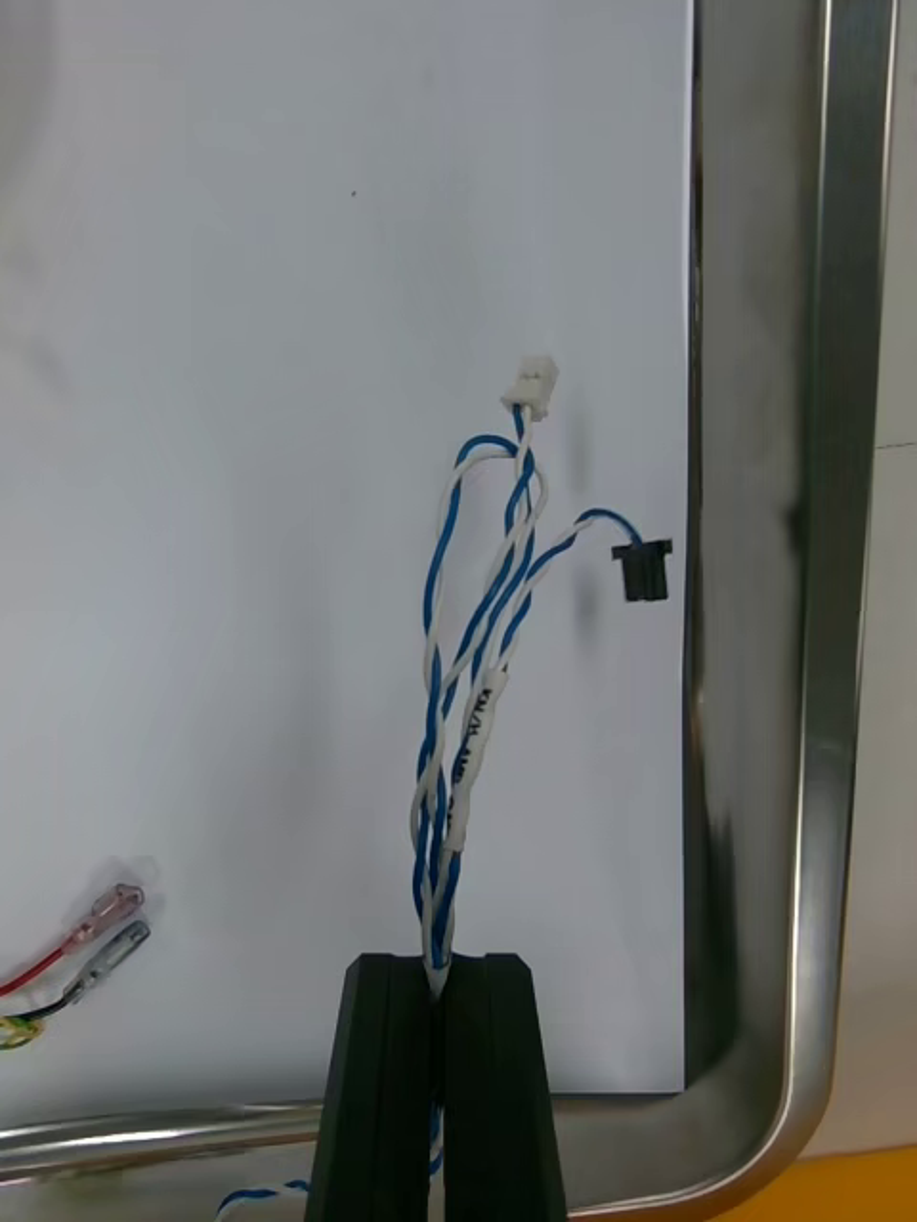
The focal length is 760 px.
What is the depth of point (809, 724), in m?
0.135
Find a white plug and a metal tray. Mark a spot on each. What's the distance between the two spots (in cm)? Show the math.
White plug: pixel (535, 384), depth ≈ 14.4 cm
Metal tray: pixel (791, 128), depth ≈ 11.5 cm
Gap in the image plane ≈ 4.8 cm
Depth gap = 14.4 − 11.5 = 2.9 cm
Distance = √(gap in the image plane² + depth gap²) = √(4.8² + 2.9²) = 5.6 cm
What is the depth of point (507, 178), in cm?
13.4
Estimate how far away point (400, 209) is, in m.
0.135
